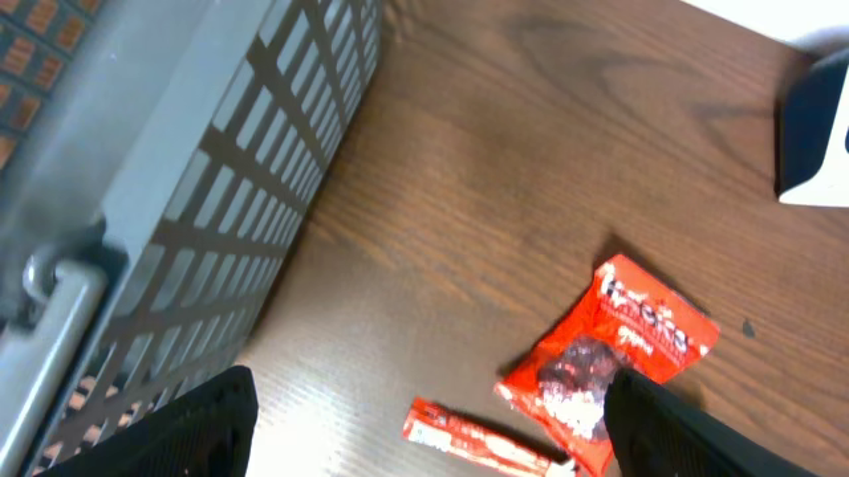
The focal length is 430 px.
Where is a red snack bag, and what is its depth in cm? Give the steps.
Position in the image: (632, 326)
Endpoints: (548, 430), (670, 289)
Size in pixels = √((670 − 548)² + (430 − 289)²) = 186 px
Physical size ≈ 15.4 cm
Distance = focal length × physical size ÷ size in pixels = 430 × 15.4 ÷ 186 = 35.6 cm
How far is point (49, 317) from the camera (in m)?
0.110
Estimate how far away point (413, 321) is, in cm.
37.6
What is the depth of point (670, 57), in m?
0.409
